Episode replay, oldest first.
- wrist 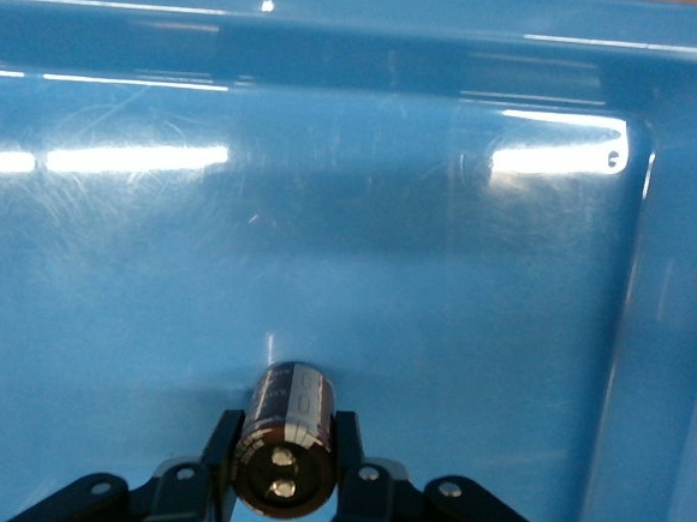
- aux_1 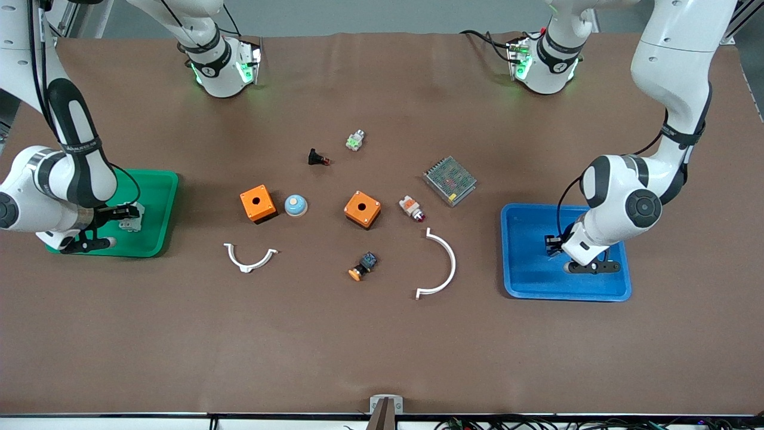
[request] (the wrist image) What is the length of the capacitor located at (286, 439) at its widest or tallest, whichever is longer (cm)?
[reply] Roughly 5.2 centimeters.
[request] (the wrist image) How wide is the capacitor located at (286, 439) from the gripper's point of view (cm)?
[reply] Roughly 2.7 centimeters.
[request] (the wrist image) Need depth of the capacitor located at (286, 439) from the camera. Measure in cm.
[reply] Roughly 13.0 centimeters.
